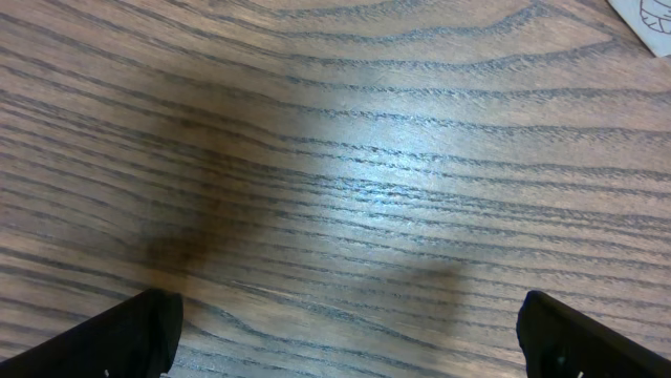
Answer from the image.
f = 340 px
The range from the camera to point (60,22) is 0.102 m.
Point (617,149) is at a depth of 0.128 m.
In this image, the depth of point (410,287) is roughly 0.120 m.
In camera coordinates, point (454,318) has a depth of 0.122 m.
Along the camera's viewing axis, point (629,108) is 0.128 m out.
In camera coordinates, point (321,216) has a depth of 0.115 m.
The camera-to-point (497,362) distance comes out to 0.125 m.
